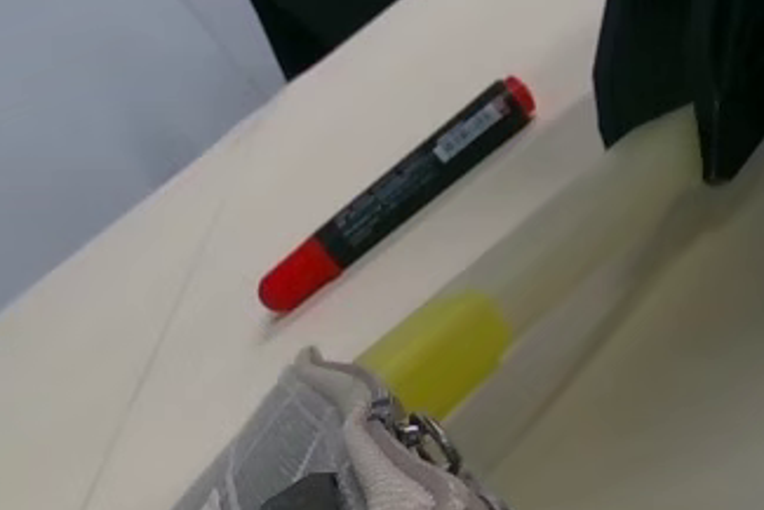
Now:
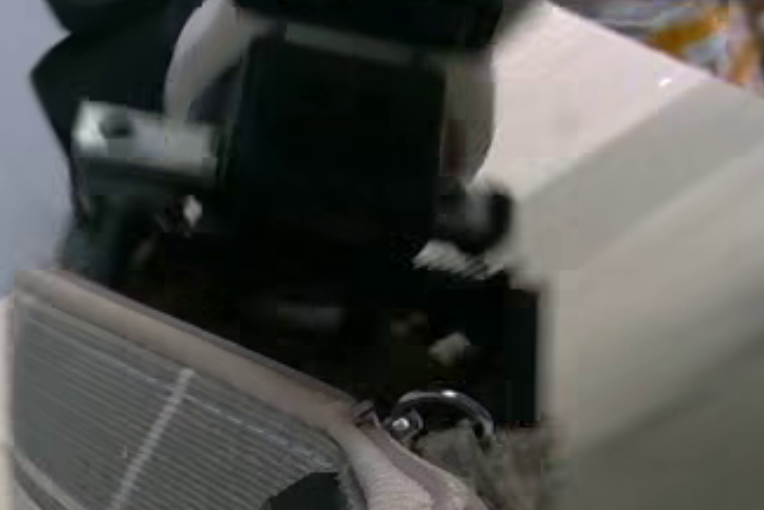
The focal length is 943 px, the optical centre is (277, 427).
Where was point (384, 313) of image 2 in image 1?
moved
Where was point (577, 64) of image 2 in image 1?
out of view
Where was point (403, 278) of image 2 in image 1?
moved
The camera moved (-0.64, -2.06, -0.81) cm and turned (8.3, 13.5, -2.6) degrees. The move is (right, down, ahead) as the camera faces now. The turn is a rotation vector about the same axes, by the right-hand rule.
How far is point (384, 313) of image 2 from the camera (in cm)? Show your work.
Same point in image 1: it moved, so can't triangulate
Estimated depth ≈ 16.4 cm
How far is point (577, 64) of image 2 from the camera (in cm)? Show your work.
Same point in image 1: out of view, so can't triangulate
Estimated depth ≈ 45.9 cm
